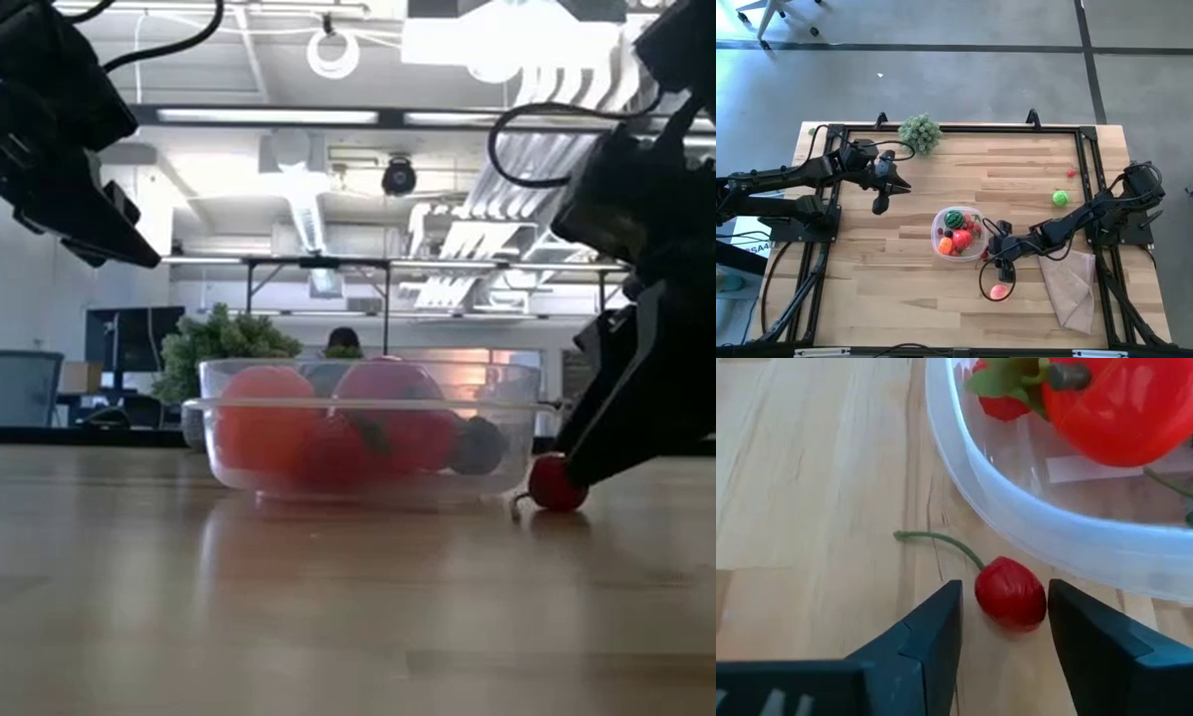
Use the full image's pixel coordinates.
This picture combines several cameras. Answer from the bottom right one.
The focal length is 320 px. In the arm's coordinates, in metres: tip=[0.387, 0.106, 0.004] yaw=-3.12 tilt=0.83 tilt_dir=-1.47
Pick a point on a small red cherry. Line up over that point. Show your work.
Small red cherry: at (1010, 594)
Where the gripper would land: (1008, 593)
Offset right in the image ≈ 0.000 m
Offset up in the image ≈ -0.003 m
Image right, in the arm's axes = (cos(yaw), sin(yaw)) = (cos(-3.12), sin(-3.12)) = (-1.000, -0.022)
Image up, in the arm's axes = (-sin(yaw), cos(yaw)) = (0.022, -1.000)
Move = offset right × image right + offset up × image up = 0.000 × (-1.000, -0.022) + (-0.003) × (0.022, -1.000) = (0.000, 0.003) m
Target = tip + move = (0.387, 0.106) + (0.000, 0.003) = (0.387, 0.109) m
Length of the move = √(0.000² + 0.003²) = 0.003 m
Lined up before moving (within 0.02 m)? 0.003 < 0.02, so yes
